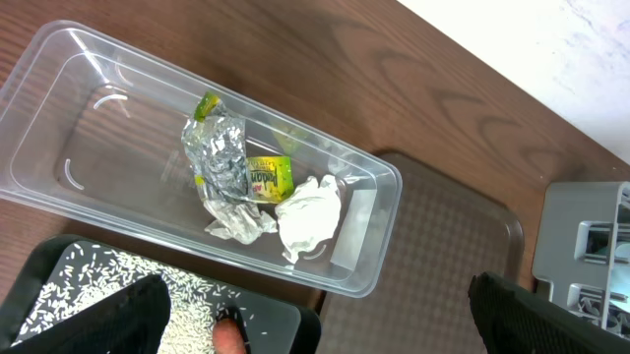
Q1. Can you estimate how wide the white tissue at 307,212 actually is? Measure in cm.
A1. Roughly 6.3 centimetres

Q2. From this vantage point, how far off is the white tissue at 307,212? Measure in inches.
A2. Roughly 13.9 inches

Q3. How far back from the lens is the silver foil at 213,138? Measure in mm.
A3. Roughly 274 millimetres

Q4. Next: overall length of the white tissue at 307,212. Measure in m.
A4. Roughly 0.088 metres

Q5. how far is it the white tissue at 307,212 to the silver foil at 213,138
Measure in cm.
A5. Roughly 13.3 centimetres

